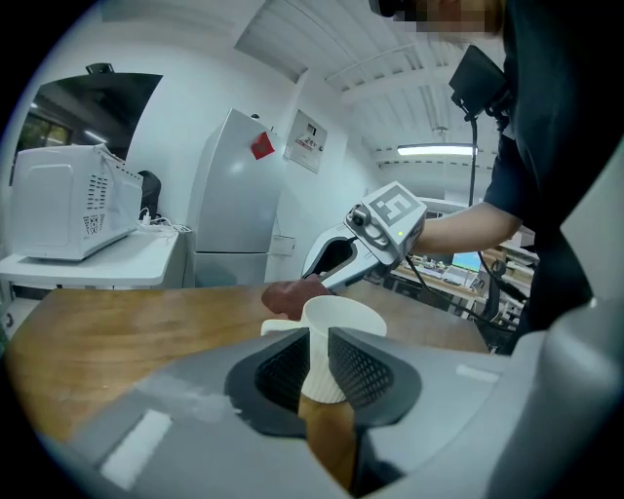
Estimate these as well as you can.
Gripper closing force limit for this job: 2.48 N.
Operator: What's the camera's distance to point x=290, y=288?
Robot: 171 millimeters
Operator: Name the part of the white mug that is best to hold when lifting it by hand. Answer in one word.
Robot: Handle
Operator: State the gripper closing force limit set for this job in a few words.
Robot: 2.48 N
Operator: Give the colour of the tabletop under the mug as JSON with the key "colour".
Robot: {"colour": "brown"}
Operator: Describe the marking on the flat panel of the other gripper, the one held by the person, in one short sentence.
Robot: It has a black and white square marker pattern.
